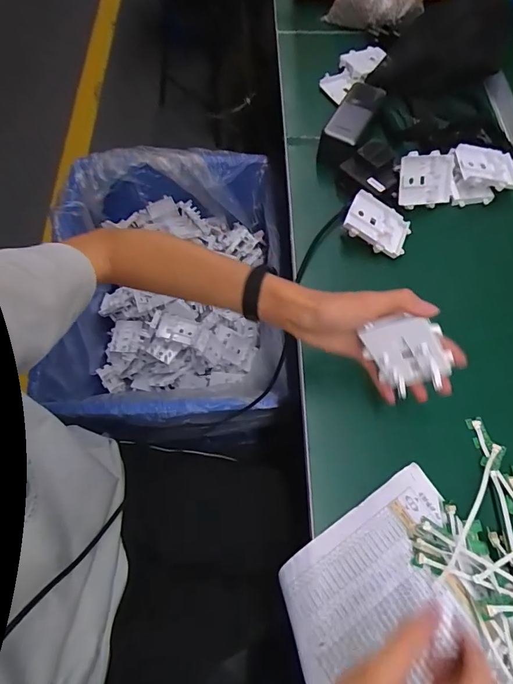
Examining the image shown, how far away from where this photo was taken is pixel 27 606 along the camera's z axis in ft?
1.106

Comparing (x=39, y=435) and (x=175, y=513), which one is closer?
(x=39, y=435)

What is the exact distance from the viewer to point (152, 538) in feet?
1.767

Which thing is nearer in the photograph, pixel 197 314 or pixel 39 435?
pixel 39 435

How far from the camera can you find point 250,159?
79.9 centimetres

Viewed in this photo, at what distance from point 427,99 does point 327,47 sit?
22.5 centimetres

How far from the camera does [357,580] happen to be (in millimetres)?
379

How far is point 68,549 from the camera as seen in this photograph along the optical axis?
1.345 ft

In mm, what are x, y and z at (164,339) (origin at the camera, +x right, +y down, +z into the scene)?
(-189, -5, 826)

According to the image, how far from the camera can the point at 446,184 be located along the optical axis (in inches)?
21.61

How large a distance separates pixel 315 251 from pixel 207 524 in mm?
404

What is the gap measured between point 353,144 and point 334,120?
0.155 ft

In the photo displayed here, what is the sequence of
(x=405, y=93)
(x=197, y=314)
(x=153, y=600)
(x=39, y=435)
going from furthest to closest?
(x=197, y=314) → (x=405, y=93) → (x=153, y=600) → (x=39, y=435)

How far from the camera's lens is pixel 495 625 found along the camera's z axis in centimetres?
35.5

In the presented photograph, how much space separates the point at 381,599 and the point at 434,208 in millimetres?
476

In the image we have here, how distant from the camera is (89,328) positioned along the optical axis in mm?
810

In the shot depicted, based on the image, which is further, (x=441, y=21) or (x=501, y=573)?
(x=441, y=21)

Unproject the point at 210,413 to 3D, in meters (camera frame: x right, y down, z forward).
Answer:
(-0.070, 0.109, 0.610)

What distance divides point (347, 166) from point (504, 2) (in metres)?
0.424

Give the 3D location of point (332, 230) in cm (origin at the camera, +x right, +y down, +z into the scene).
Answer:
(10.2, -14.9, 53.5)

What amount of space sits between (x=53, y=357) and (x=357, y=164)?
1.784 feet

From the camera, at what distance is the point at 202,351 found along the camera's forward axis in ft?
2.690

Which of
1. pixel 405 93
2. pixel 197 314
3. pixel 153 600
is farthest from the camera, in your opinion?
pixel 197 314
